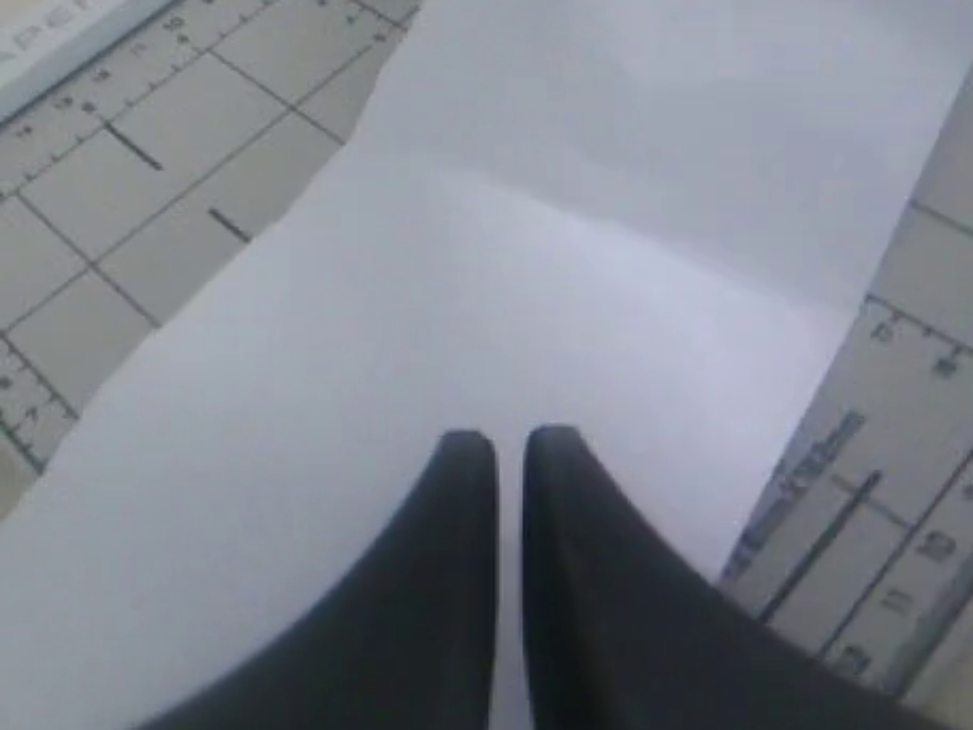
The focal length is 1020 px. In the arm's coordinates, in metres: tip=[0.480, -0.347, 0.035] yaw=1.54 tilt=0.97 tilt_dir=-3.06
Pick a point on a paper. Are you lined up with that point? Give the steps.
Paper: pixel (613, 197)
Where the gripper would land if lowered vertically: (524, 596)
Error right in the picture ≈ 0.016 m
Error up in the picture ≈ 0.073 m
Picture right, in the arm's axes = (cos(yaw), sin(yaw)) = (cos(1.54), sin(1.54)) = (0.031, 1.000)
Picture up, in the arm's axes = (-sin(yaw), cos(yaw)) = (-1.000, 0.031)
Move = error right · picture right + error up · picture up = 0.016 · (0.031, 1.000) + 0.073 · (-1.000, 0.031) = (-0.073, 0.018) m
Goal = tip + move = (0.480, -0.347) + (-0.073, 0.018) = (0.407, -0.329) m
Length of the move = √((-0.073)² + 0.018²) = 0.075 m
Lined up (within 0.02 m)? 0.075 ≥ 0.02, so no
